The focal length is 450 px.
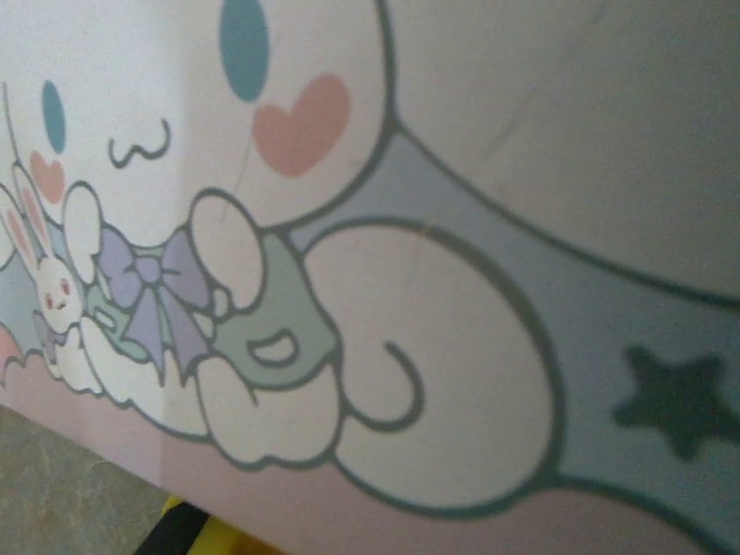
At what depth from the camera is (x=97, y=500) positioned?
26.0 cm

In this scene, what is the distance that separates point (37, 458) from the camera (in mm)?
309

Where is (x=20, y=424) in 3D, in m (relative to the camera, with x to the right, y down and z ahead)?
(-0.252, 0.107, 0.318)

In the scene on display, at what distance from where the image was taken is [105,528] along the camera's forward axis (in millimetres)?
261

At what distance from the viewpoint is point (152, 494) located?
21.9 cm

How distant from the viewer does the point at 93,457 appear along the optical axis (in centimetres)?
25.2

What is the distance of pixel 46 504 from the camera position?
31.4cm

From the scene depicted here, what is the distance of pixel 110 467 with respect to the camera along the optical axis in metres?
0.241

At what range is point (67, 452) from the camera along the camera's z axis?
27.4 cm

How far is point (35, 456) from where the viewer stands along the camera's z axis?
1.015 feet
